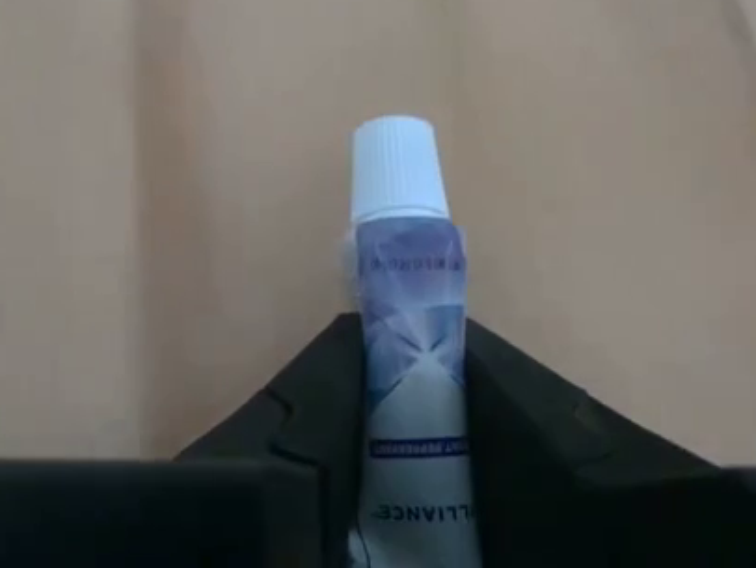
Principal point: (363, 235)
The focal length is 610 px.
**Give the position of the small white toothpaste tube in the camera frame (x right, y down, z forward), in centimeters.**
(0.8, 1.2, 8.8)

